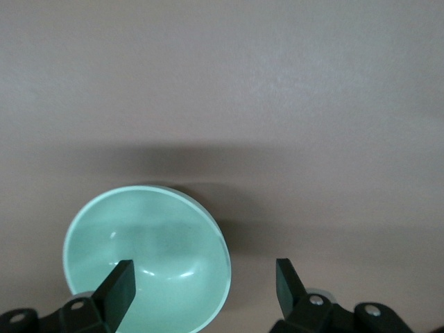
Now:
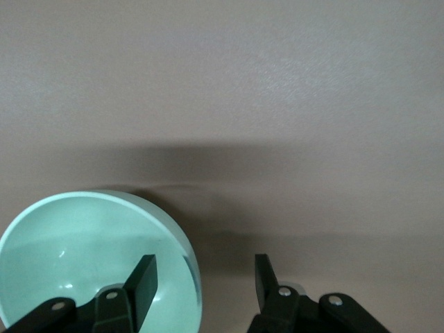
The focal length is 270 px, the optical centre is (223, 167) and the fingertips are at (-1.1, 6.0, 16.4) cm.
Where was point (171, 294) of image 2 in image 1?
[201, 269]
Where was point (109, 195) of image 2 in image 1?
[160, 189]
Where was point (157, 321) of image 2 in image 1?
[187, 293]
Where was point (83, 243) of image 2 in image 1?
[130, 226]
